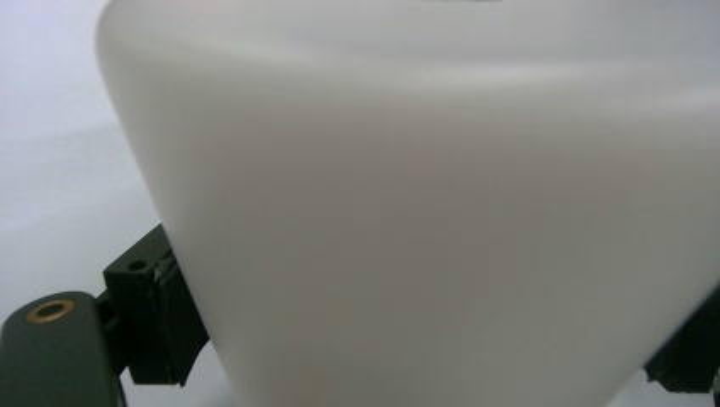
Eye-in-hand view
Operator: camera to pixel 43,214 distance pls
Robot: 150 mm
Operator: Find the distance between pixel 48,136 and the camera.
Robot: 177 mm
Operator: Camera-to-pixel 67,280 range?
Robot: 128 mm
